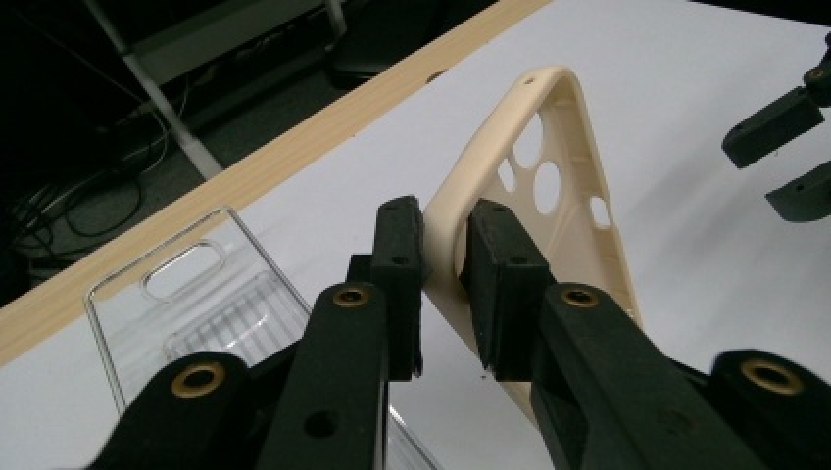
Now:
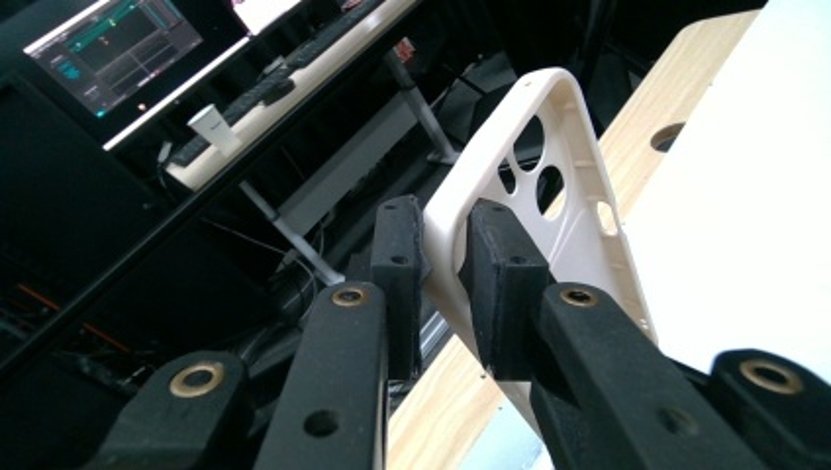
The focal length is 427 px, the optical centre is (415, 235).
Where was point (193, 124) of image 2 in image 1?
out of view
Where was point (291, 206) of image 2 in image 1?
[150, 47]
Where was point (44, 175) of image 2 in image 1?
out of view
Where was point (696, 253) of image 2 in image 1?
[382, 173]
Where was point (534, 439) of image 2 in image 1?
[181, 283]
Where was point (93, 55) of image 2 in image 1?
out of view
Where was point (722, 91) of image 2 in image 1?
[492, 51]
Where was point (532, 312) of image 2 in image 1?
on the gripper
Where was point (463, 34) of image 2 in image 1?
out of view
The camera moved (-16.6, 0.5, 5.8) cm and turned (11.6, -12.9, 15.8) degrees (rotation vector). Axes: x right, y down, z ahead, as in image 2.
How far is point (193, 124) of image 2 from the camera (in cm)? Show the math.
In image 1: out of view, so can't triangulate
Depth by eye ≈ 98.9 cm
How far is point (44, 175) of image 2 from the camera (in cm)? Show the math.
In image 1: out of view, so can't triangulate
Depth by eye ≈ 114.1 cm
